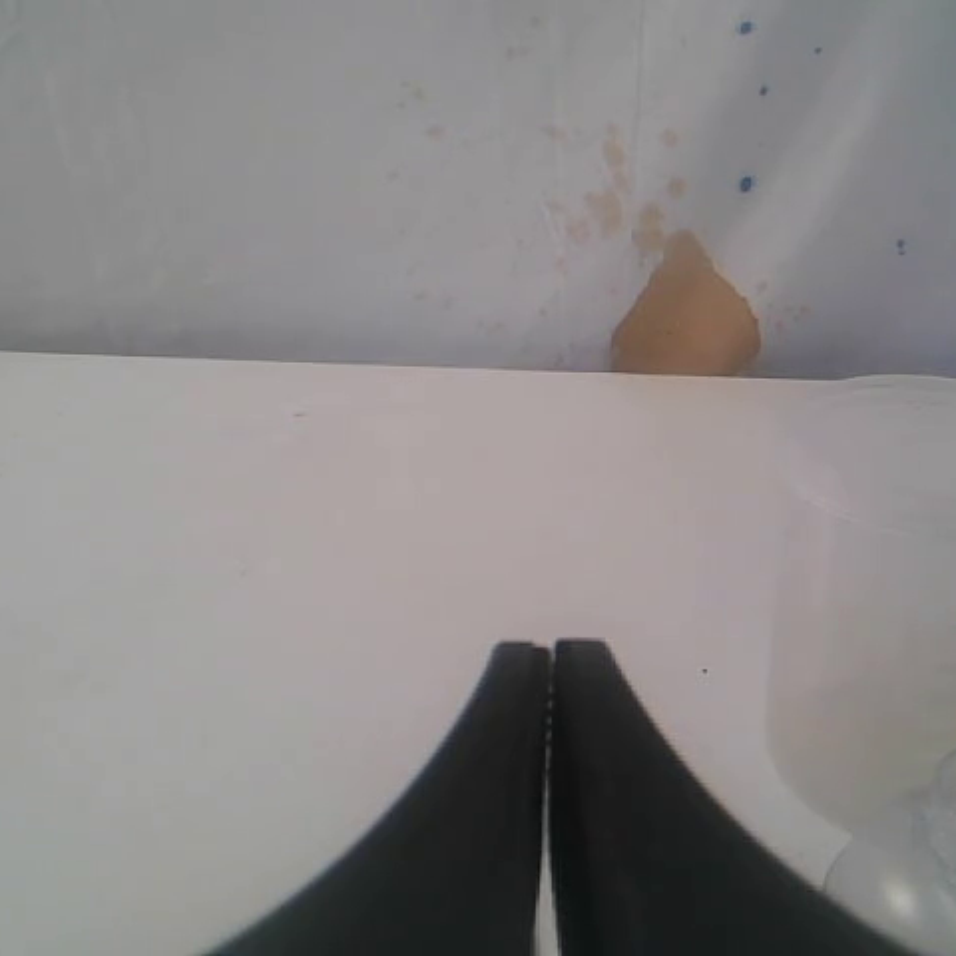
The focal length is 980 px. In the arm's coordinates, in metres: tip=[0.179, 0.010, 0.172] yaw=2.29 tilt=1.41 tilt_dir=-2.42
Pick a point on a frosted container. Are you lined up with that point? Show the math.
Frosted container: at (915, 600)
Spot straight below the gripper: below the image
Offset right in the image ≈ 0.115 m
Offset up in the image ≈ 0.147 m
Image right, in the arm's axes = (cos(yaw), sin(yaw)) = (cos(2.29), sin(2.29)) = (-0.659, 0.752)
Image up, in the arm's axes = (-sin(yaw), cos(yaw)) = (-0.752, -0.659)
Move = offset right · image right + offset up · image up = 0.115 · (-0.659, 0.752) + 0.147 · (-0.752, -0.659) = (-0.186, -0.010) m
New position = tip + move = (0.179, 0.010) + (-0.186, -0.010) = (-0.007, 0.000) m
Length of the move = √((-0.186)² + (-0.010)²) = 0.186 m
Lined up (within 0.02 m)? 0.186 ≥ 0.02, so no
